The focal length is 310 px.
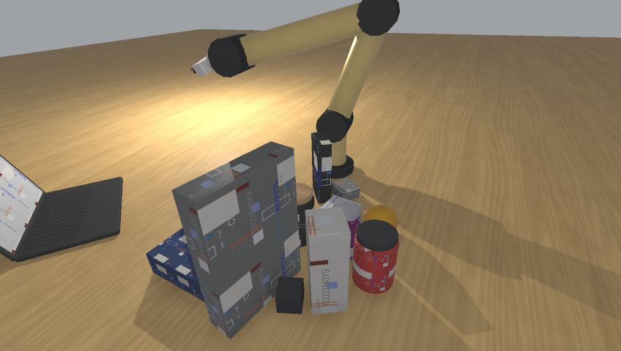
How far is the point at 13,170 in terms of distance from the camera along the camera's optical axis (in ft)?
2.901

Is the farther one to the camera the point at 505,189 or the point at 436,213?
the point at 505,189

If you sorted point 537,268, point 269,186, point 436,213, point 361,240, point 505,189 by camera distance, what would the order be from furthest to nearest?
point 505,189, point 436,213, point 537,268, point 361,240, point 269,186

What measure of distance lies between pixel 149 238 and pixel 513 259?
861mm

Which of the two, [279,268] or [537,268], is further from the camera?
[537,268]

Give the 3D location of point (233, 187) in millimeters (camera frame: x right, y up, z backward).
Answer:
(-110, -17, -447)

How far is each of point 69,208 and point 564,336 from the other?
118.7cm

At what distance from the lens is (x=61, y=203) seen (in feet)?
2.973

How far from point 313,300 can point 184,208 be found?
28.6 centimetres

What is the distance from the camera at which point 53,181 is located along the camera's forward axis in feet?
3.427

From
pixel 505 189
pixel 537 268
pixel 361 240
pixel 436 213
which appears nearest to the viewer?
pixel 361 240

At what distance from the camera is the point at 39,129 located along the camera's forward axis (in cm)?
148.5

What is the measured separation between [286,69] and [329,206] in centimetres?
195.7

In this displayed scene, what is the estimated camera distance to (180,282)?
2.071 feet

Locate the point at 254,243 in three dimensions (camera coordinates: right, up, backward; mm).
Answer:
(-94, -115, -522)

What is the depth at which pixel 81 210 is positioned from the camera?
87.5 centimetres

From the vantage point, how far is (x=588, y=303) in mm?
588

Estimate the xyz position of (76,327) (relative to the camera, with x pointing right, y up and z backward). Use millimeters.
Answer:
(-431, -280, -575)

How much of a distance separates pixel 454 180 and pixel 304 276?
0.599 meters

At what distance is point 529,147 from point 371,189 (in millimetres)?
692

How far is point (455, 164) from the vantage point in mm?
1070

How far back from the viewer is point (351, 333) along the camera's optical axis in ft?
1.807
